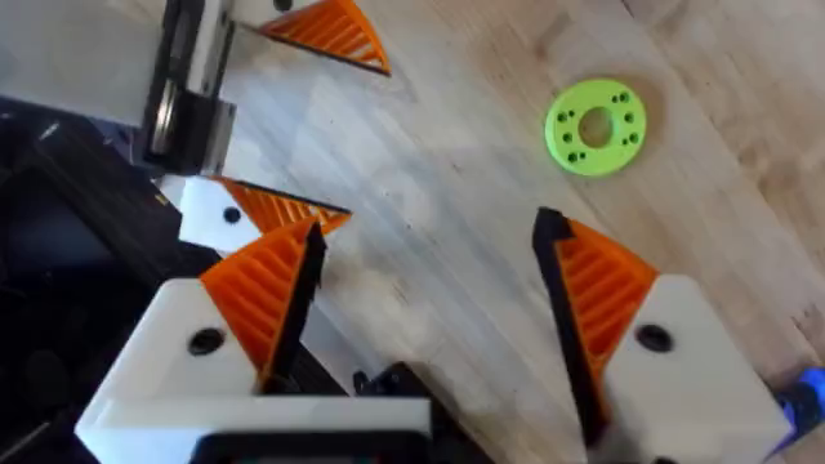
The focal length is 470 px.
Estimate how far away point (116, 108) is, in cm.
23.9
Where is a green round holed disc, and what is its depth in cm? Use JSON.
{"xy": [602, 96], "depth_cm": 42.6}
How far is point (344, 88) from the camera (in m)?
0.448
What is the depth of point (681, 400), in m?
0.091
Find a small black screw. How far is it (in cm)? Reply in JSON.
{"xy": [208, 340], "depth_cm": 14.0}
